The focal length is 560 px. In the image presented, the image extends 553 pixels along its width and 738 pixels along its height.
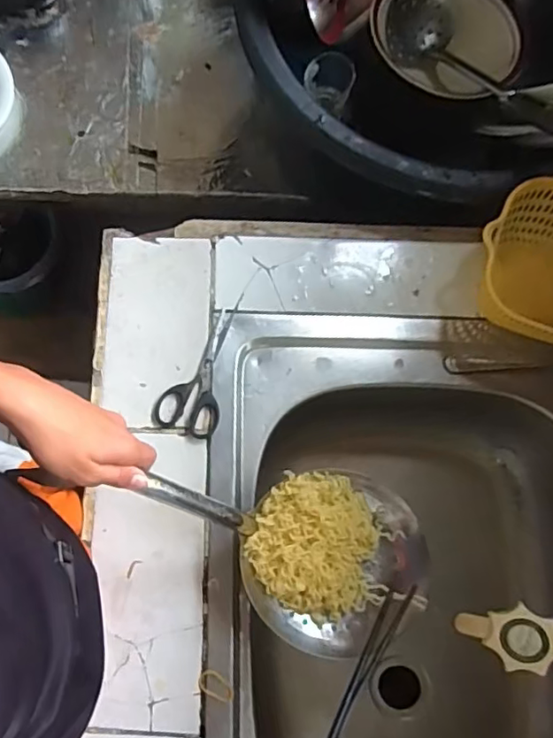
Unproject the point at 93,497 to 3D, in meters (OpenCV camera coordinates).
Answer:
(-0.202, 0.141, 0.562)

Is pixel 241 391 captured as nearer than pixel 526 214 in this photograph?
Yes

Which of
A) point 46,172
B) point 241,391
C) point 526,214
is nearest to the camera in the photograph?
point 241,391

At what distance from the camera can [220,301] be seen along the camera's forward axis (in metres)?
0.655

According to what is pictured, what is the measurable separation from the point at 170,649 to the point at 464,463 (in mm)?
438

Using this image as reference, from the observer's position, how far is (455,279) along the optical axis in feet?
2.363

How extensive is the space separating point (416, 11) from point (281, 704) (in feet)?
2.688

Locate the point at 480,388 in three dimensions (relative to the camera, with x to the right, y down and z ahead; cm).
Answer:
(21.0, 3.2, 68.8)

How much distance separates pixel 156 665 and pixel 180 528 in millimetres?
138

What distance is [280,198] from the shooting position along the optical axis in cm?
91.8

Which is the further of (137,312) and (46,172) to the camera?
(46,172)

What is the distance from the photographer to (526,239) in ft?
2.456

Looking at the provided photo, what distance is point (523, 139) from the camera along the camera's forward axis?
745 mm

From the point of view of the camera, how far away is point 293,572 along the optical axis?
51.2 centimetres

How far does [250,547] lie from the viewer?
0.522 meters

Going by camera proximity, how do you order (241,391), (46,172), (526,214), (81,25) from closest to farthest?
1. (241,391)
2. (526,214)
3. (46,172)
4. (81,25)

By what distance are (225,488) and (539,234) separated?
466mm

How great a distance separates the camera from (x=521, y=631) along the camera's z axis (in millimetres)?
438

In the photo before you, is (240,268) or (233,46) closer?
(240,268)

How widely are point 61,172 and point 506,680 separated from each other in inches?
35.13

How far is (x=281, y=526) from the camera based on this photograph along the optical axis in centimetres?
52.7

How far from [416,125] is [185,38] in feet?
1.435

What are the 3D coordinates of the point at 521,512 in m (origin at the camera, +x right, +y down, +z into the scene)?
(0.285, 0.188, 0.756)
